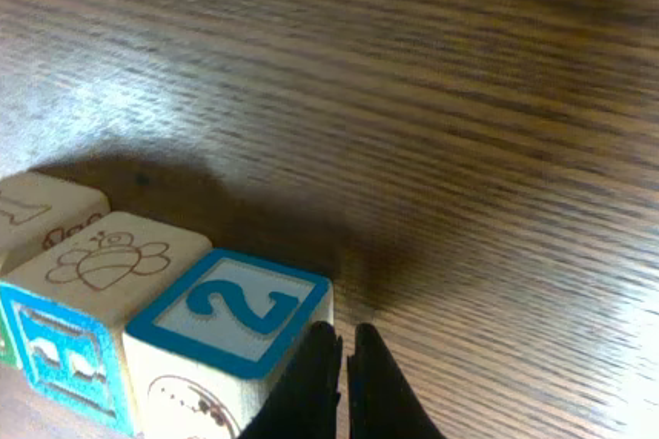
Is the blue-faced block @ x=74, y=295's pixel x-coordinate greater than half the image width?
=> no
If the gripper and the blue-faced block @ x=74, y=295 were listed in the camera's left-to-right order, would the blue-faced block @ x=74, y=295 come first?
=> yes
